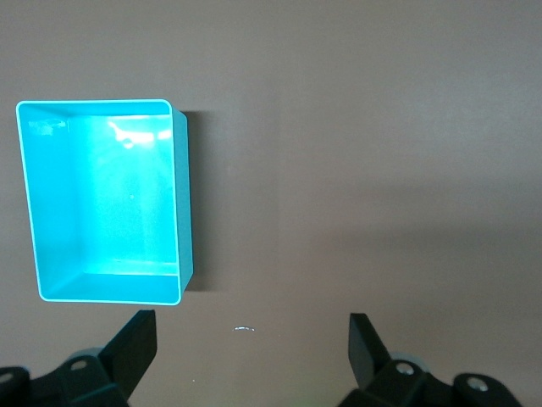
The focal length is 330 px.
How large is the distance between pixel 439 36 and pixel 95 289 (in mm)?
727

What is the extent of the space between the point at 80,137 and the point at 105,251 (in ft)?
0.712

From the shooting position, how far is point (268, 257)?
2.019ft

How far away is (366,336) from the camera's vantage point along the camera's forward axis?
0.127 metres

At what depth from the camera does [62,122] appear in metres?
0.582

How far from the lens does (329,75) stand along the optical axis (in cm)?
55.6

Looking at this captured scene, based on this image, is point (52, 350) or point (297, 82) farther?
point (52, 350)

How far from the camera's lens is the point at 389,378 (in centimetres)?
10.1

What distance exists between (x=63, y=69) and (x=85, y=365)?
63.6cm

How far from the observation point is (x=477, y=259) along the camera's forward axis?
59.7 centimetres

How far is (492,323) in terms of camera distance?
616mm

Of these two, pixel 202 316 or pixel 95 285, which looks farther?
pixel 202 316

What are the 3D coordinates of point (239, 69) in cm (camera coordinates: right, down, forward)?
(-5.9, -23.7, 56.1)

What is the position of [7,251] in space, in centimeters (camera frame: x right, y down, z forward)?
(-52.3, 8.7, 63.9)

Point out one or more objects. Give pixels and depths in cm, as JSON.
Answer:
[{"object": "empty bin", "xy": [185, 196], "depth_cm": 56.0}]

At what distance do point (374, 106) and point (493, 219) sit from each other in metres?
0.294

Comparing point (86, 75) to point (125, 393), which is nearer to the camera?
point (125, 393)

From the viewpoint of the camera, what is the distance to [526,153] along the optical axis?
562 millimetres
